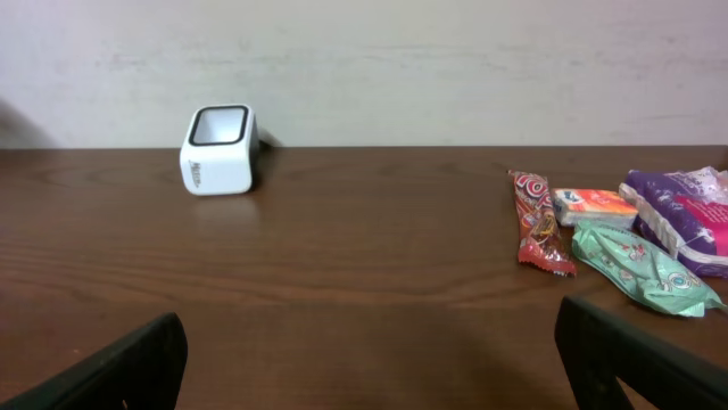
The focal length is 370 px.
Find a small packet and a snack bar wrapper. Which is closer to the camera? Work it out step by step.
Small packet: pixel (651, 277), depth ≈ 29.8 cm
Snack bar wrapper: pixel (542, 252), depth ≈ 34.3 cm
Depths: 29.8 < 34.3
Closer: small packet
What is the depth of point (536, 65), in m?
0.535
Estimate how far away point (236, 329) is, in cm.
30.0
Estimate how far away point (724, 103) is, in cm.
54.8
